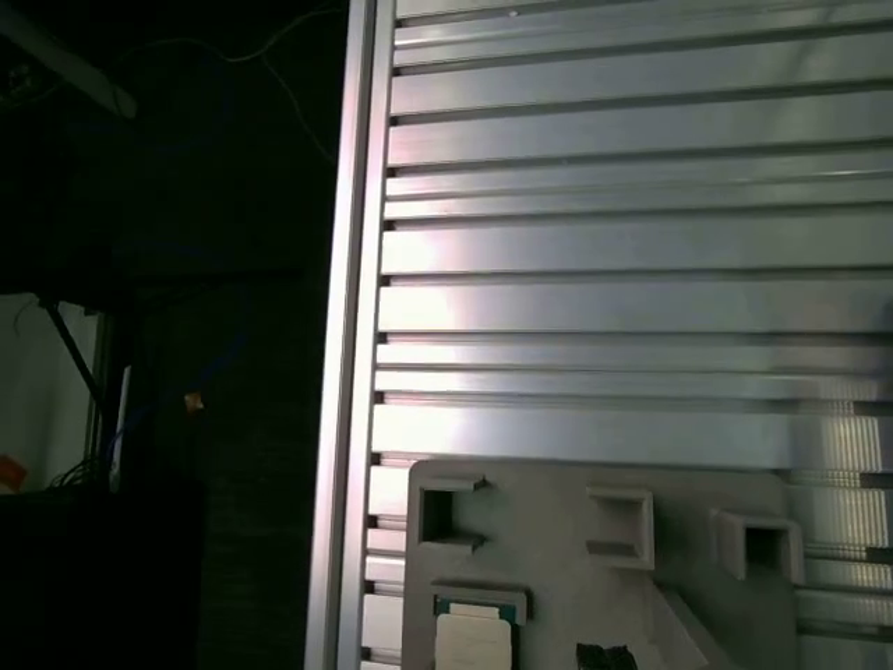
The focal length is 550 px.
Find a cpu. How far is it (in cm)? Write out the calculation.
Location: (475, 635)
Endpoints: (436, 635), (511, 635)
Span in the image = 511 - 436 = 75 px
True span ≈ 4.4 cm
Depth = focal length * true span / span in the image = 550 * 4.4 / 75 = 32.3 cm
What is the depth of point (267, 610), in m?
1.156
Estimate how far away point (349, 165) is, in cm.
37.0
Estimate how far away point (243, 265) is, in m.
1.251
